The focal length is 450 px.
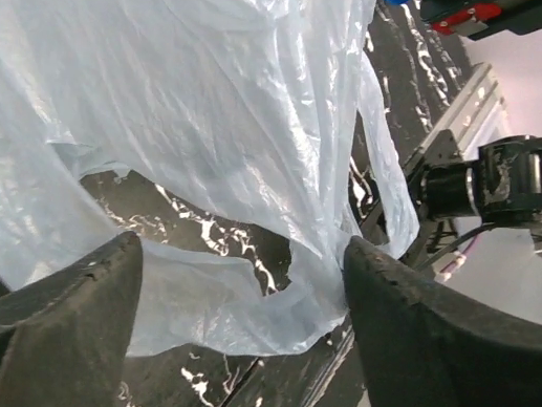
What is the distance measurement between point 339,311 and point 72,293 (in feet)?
0.291

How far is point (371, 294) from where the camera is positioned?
0.391 ft

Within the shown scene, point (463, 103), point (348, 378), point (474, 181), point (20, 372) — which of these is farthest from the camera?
point (463, 103)

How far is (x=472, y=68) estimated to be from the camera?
2.209 feet

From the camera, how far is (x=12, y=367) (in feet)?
0.220

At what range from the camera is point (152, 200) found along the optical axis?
1.002 ft

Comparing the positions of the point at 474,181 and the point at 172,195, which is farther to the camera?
the point at 474,181

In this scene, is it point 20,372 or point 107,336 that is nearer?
point 20,372

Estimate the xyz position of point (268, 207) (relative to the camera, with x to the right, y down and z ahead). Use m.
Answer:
(-0.001, 0.001, 0.140)

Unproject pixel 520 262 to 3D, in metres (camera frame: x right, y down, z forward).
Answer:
(0.388, 0.092, 0.724)

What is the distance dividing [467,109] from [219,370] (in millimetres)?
512

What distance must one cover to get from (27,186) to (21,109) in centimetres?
4.2

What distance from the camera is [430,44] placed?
1.943 feet

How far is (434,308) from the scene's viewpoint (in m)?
0.087

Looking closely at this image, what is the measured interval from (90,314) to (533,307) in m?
0.801

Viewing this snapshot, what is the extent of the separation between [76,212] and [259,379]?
0.195 meters

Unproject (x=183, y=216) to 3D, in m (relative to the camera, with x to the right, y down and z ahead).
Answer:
(-0.062, 0.009, 0.322)

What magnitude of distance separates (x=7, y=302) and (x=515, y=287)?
0.753m

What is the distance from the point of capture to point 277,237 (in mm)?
381

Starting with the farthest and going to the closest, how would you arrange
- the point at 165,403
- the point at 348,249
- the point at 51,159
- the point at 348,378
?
the point at 348,378 > the point at 165,403 > the point at 51,159 > the point at 348,249

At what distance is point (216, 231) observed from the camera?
0.340m

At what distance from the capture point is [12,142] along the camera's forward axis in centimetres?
22.5

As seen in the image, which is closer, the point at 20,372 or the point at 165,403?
the point at 20,372
